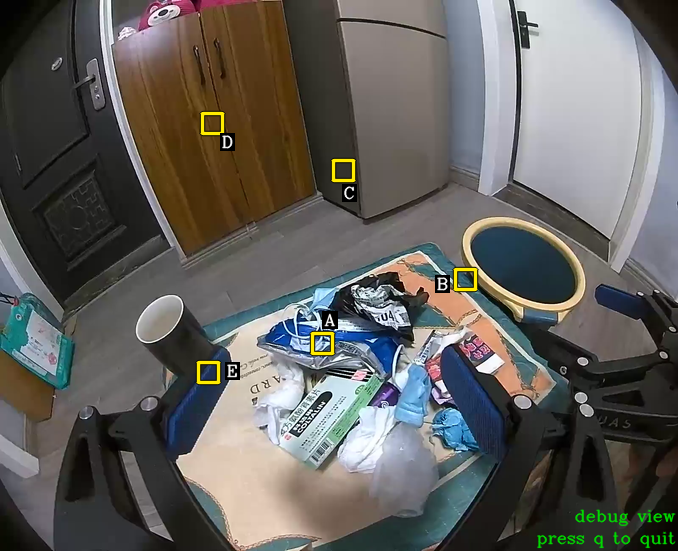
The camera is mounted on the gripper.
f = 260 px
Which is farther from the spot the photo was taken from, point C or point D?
Of point C and point D, the more remote from the camera is point C.
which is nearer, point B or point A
Comparing point B with point A, the nearer to the camera is point A.
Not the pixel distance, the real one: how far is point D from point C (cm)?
The real-world distance between point D and point C is approximately 50.0 cm.
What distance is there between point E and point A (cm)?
A string stretched from point E to point A would measure 22.2 cm.
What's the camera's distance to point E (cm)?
Seen from the camera, point E lies at a depth of 8.3 cm.
